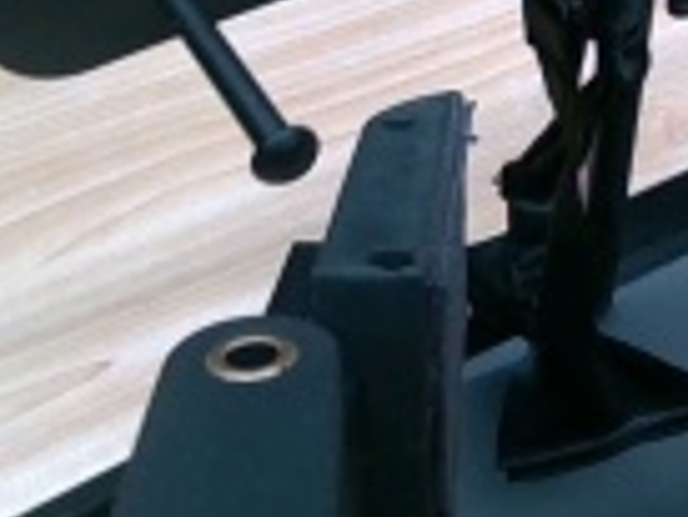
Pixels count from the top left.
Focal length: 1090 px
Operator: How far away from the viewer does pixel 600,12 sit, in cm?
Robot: 19.3 cm
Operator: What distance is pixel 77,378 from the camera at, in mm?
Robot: 343 mm
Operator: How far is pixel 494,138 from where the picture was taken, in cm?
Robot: 37.6 cm
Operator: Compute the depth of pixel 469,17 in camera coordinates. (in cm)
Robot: 41.1 cm
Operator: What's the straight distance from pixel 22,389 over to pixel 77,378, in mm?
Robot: 16 mm
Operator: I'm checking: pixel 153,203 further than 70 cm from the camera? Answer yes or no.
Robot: no
